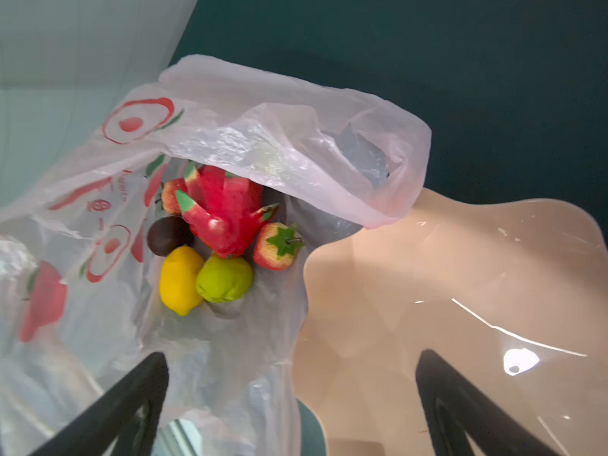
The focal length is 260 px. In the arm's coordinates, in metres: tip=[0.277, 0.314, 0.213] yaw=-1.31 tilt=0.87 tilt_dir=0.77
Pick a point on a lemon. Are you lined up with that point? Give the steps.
Lemon: pixel (179, 280)
Going straight down, the gripper lands at: (377, 322)
Error right in the picture ≈ -0.242 m
Error up in the picture ≈ 0.044 m
Picture right, in the arm's axes = (cos(yaw), sin(yaw)) = (cos(-1.31), sin(-1.31)) = (0.258, -0.966)
Picture up, in the arm's axes = (-sin(yaw), cos(yaw)) = (0.966, 0.258)
Move = error right × picture right + error up × picture up = -0.242 × (0.258, -0.966) + 0.044 × (0.966, 0.258) = (-0.020, 0.245) m
New position = tip + move = (0.277, 0.314) + (-0.020, 0.245) = (0.257, 0.559) m
Length of the move = √((-0.020)² + 0.245²) = 0.246 m
Lined up (within 0.02 m)? 0.246 ≥ 0.02, so no
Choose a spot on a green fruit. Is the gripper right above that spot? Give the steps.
Green fruit: pixel (224, 278)
Going straight down, the gripper lands at: (377, 322)
Error right in the picture ≈ -0.161 m
Error up in the picture ≈ 0.043 m
Picture right, in the arm's axes = (cos(yaw), sin(yaw)) = (cos(-1.31), sin(-1.31)) = (0.258, -0.966)
Picture up, in the arm's axes = (-sin(yaw), cos(yaw)) = (0.966, 0.258)
Move = error right × picture right + error up × picture up = -0.161 × (0.258, -0.966) + 0.043 × (0.966, 0.258) = (0.000, 0.167) m
New position = tip + move = (0.277, 0.314) + (0.000, 0.167) = (0.277, 0.481) m
Length of the move = √(0.000² + 0.167²) = 0.167 m
Lined up (within 0.02 m)? 0.167 ≥ 0.02, so no
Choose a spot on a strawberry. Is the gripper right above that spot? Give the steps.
Strawberry: pixel (276, 246)
Going straight down, the gripper lands at: (377, 322)
Error right in the picture ≈ -0.092 m
Error up in the picture ≈ 0.073 m
Picture right, in the arm's axes = (cos(yaw), sin(yaw)) = (cos(-1.31), sin(-1.31)) = (0.258, -0.966)
Picture up, in the arm's axes = (-sin(yaw), cos(yaw)) = (0.966, 0.258)
Move = error right × picture right + error up × picture up = -0.092 × (0.258, -0.966) + 0.073 × (0.966, 0.258) = (0.047, 0.108) m
New position = tip + move = (0.277, 0.314) + (0.047, 0.108) = (0.324, 0.422) m
Length of the move = √(0.047² + 0.108²) = 0.118 m
Lined up (within 0.02 m)? 0.118 ≥ 0.02, so no
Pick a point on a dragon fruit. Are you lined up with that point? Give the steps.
Dragon fruit: pixel (226, 213)
Going straight down, the gripper lands at: (377, 322)
Error right in the picture ≈ -0.138 m
Error up in the picture ≈ 0.107 m
Picture right, in the arm's axes = (cos(yaw), sin(yaw)) = (cos(-1.31), sin(-1.31)) = (0.258, -0.966)
Picture up, in the arm's axes = (-sin(yaw), cos(yaw)) = (0.966, 0.258)
Move = error right × picture right + error up × picture up = -0.138 × (0.258, -0.966) + 0.107 × (0.966, 0.258) = (0.068, 0.161) m
New position = tip + move = (0.277, 0.314) + (0.068, 0.161) = (0.345, 0.475) m
Length of the move = √(0.068² + 0.161²) = 0.175 m
Lined up (within 0.02 m)? 0.175 ≥ 0.02, so no
